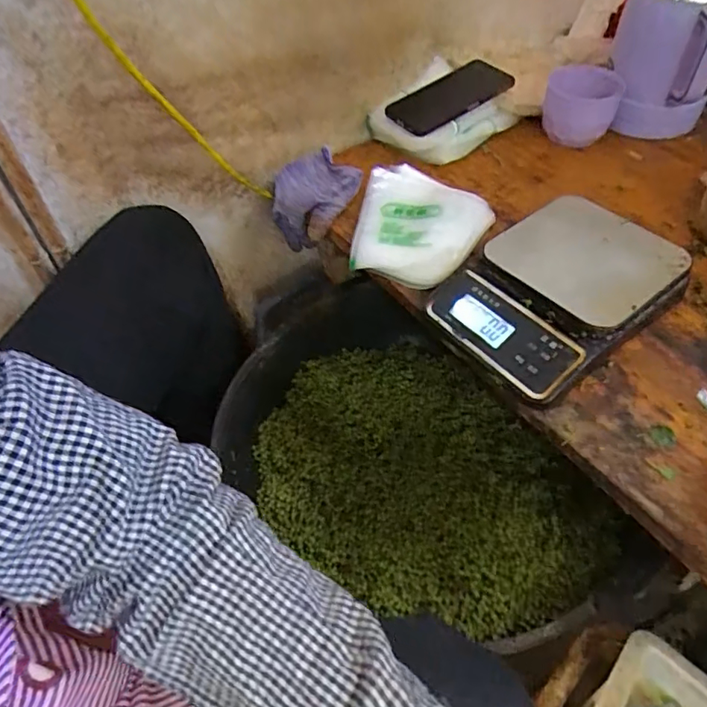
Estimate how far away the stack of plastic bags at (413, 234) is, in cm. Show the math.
Opposite edges: (367, 181), (494, 221)
True size ≈ 14.6 cm
Size in the image = √((494 - 367)² + (221 - 181)²) = 133 px
Focal length ≈ 540 px
Depth = focal length × true size / size in the image = 540 × 14.6 / 133 = 59.3 cm
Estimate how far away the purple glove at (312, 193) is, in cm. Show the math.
Opposite edges: (357, 168), (290, 248)
True size ≈ 13.3 cm
Size in the image = √((357 - 290)² + (248 - 168)²) = 104 px
Depth = focal length × true size / size in the image = 540 × 13.3 / 104 = 69.1 cm
